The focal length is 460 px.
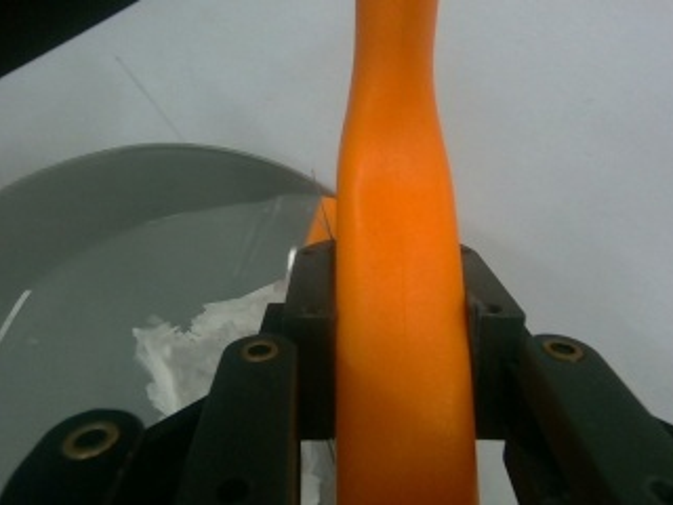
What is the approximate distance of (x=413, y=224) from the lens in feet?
0.284

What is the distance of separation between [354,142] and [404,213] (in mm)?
20

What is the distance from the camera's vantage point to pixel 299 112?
0.743 ft

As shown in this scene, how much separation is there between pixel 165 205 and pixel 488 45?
0.563 feet

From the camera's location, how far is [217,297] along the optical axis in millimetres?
187

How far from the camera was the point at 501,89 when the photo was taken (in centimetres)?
20.7

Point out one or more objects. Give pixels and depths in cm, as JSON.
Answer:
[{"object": "dustpan", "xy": [110, 276], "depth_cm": 19.6}, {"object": "scraps", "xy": [192, 344], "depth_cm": 17.8}, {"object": "handle", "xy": [396, 211], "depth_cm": 8.7}]

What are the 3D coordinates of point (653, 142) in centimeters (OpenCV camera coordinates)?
(12.5, -4.4, 17.8)

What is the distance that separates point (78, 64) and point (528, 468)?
0.329 meters

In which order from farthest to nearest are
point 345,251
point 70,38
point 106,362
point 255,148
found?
1. point 70,38
2. point 255,148
3. point 106,362
4. point 345,251

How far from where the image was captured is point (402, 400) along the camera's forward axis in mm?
74

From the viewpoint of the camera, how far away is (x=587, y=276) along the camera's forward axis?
0.522ft

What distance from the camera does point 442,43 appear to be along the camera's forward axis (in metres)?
0.230

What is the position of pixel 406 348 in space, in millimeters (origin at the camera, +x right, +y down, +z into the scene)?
(12, 16, 77)

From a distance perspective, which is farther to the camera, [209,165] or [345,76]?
[345,76]

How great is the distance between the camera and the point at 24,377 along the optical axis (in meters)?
0.183

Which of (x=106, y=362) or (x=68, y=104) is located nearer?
(x=106, y=362)

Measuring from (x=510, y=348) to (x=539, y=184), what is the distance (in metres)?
0.123
